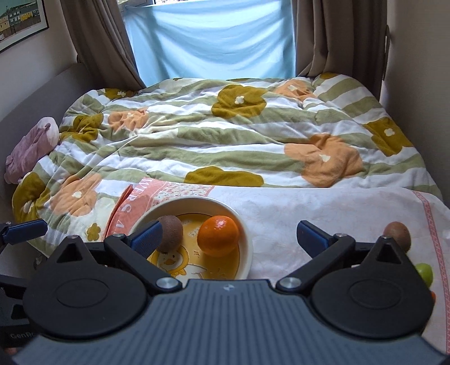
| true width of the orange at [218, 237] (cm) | 5.6 |
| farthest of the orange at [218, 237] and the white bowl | white bowl |
